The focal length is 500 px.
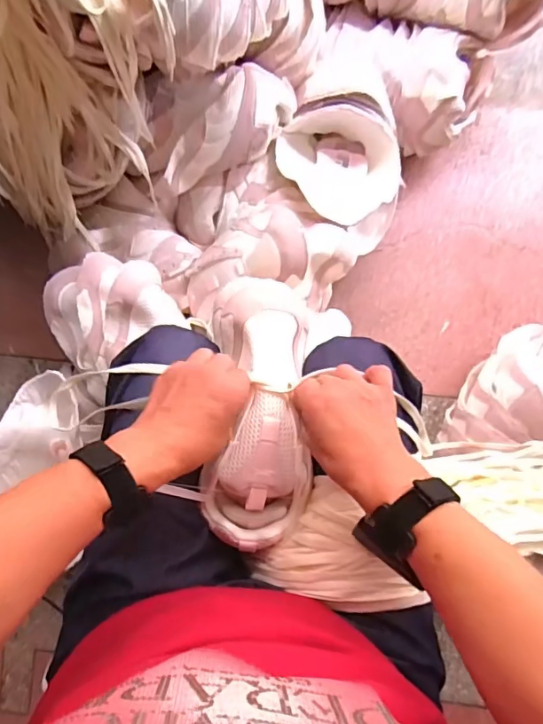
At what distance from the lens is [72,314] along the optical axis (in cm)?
71.0

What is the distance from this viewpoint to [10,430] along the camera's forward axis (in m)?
0.538

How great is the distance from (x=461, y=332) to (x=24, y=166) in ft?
2.405

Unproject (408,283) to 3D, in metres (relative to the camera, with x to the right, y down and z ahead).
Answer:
(0.233, -0.122, 0.928)

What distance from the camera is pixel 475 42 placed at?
87.9 centimetres

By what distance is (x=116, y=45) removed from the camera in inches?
22.30

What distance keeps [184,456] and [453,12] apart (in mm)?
812

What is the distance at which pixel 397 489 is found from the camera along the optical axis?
0.333 metres

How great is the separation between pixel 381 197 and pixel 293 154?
151 millimetres

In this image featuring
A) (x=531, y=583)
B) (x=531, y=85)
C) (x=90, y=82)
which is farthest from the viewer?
(x=531, y=85)

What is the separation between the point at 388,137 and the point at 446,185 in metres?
0.190

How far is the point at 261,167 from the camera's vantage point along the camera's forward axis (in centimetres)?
83.2

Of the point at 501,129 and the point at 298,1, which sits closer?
the point at 298,1

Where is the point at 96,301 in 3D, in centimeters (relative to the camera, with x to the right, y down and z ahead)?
(-24.0, -7.5, 68.9)

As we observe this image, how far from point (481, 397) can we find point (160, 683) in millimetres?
710

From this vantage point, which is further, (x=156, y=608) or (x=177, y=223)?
(x=177, y=223)

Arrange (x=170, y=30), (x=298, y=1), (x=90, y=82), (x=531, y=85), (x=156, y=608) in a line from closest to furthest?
1. (x=156, y=608)
2. (x=170, y=30)
3. (x=90, y=82)
4. (x=298, y=1)
5. (x=531, y=85)

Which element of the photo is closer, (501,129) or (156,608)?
(156,608)

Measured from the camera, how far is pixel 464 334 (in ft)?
3.046

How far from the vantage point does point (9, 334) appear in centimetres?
90.5

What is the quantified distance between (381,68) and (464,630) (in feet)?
2.798

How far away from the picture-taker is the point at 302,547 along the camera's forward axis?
427 millimetres

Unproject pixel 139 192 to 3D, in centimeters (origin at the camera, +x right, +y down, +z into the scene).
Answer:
(-20.2, -24.3, 80.0)
